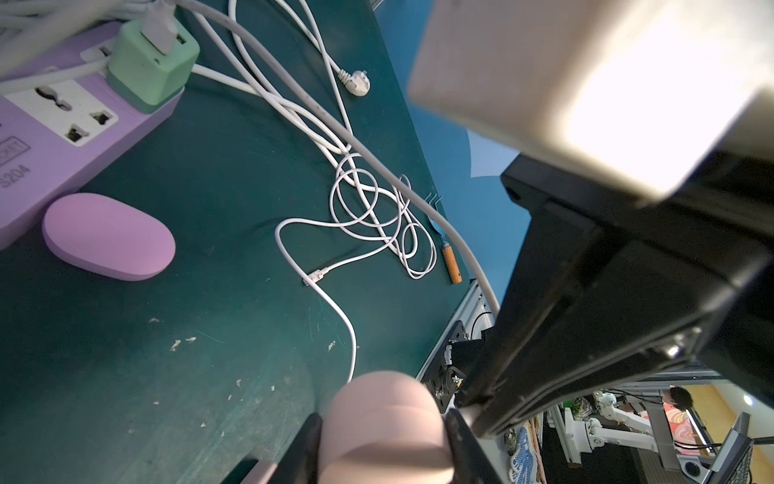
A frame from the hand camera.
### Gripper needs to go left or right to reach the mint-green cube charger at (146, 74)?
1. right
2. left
2

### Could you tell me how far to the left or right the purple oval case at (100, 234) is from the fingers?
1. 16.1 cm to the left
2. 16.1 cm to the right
1

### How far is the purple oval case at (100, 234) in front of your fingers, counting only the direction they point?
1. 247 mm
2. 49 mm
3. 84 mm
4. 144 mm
3

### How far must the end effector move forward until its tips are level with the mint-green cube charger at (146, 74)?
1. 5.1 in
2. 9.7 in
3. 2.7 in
1

